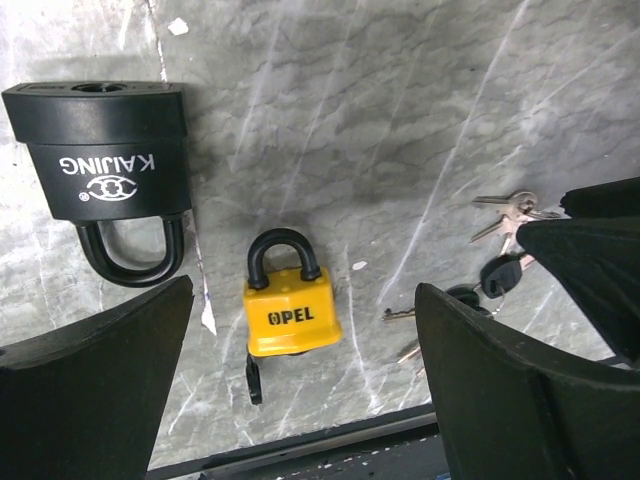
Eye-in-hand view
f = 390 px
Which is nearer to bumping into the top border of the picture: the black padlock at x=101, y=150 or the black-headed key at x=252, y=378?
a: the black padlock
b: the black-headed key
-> a
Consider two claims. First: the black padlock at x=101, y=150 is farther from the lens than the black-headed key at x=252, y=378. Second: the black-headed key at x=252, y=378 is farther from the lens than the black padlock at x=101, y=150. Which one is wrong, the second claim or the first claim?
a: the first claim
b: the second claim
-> a
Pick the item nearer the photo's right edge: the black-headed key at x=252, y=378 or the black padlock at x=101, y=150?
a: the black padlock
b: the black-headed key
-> b
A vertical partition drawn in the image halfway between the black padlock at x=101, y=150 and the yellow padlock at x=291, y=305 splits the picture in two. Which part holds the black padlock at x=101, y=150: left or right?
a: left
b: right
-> a
